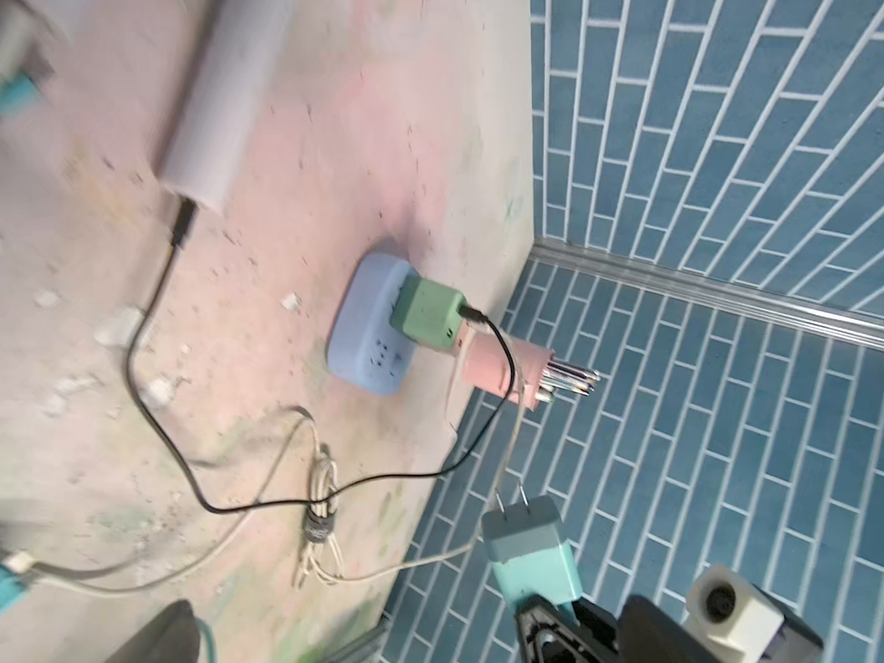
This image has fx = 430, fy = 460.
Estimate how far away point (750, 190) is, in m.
0.545
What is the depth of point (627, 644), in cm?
8.7
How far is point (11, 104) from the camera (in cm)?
12.9
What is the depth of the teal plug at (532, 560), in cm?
21.8
